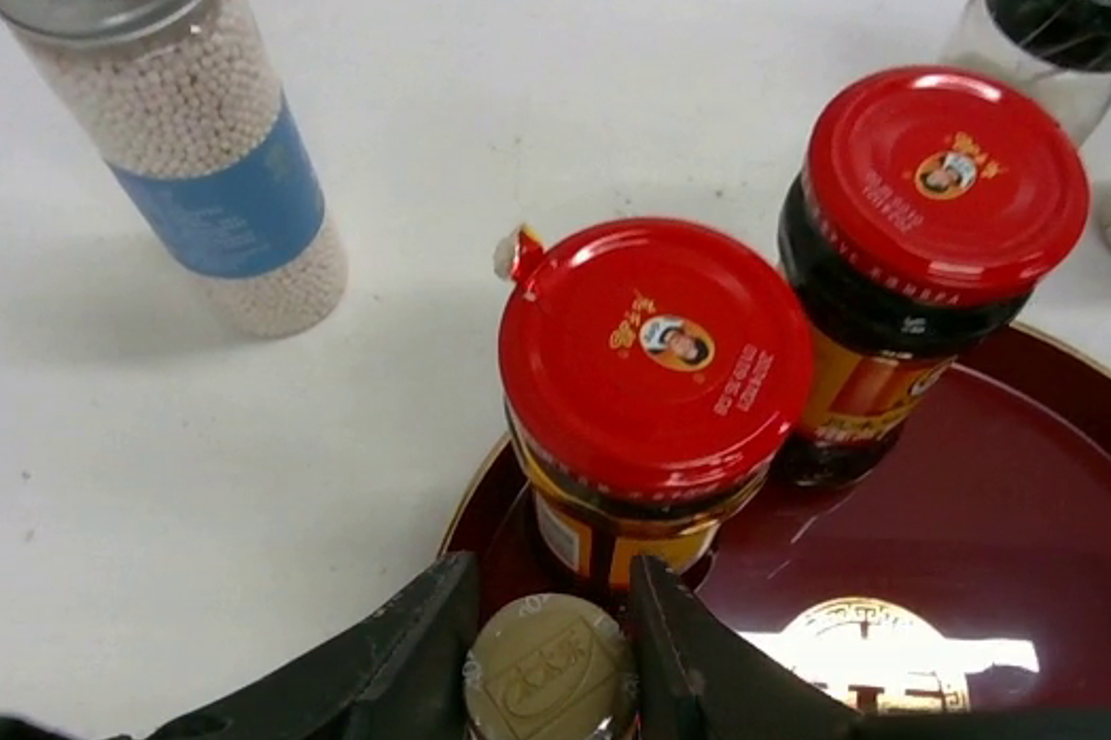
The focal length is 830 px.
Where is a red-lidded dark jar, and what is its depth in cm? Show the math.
Position in the image: (936, 204)
Opposite edges: (796, 183), (969, 346)
Size in the image = √((969 - 796)² + (346 - 183)²) = 238 px
Physical size ≈ 5.9 cm
Distance from the camera = focal length · physical size / size in the image = 830 · 5.9 / 238 = 20.6 cm
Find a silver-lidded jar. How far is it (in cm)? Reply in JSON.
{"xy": [149, 47], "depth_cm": 20.5}
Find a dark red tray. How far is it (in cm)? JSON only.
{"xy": [1044, 514], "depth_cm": 30.6}
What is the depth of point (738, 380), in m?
0.17
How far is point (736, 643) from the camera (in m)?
0.10
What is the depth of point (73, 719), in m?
0.27
